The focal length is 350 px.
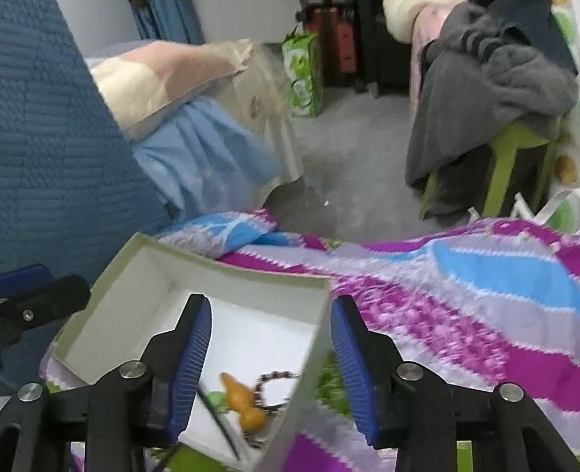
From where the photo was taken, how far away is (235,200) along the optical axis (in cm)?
70.3

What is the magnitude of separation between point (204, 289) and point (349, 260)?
0.618 feet

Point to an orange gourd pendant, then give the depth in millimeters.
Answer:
[241,397], 333 millimeters

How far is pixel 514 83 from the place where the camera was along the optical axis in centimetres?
53.2

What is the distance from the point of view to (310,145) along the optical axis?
1.383 metres

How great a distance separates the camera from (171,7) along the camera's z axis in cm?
198.7

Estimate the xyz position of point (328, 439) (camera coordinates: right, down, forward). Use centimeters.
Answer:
(4.1, 19.9, 30.2)

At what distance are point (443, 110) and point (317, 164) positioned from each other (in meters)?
0.641

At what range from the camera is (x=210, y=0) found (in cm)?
202.8

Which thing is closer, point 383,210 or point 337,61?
point 383,210

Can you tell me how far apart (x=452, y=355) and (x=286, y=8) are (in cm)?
227.5

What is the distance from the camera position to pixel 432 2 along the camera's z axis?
2.694 feet

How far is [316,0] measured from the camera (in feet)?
4.374

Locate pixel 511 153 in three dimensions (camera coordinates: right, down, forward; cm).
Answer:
(46.5, -16.2, 61.4)

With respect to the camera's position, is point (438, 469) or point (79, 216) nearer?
point (438, 469)

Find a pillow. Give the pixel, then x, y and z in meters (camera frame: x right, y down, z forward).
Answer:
(167, 76), at (-0.194, -0.253, 0.496)

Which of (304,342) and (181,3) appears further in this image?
(181,3)

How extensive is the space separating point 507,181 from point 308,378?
638 mm

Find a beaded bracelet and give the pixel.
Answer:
(278, 380)

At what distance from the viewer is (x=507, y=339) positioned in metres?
0.343
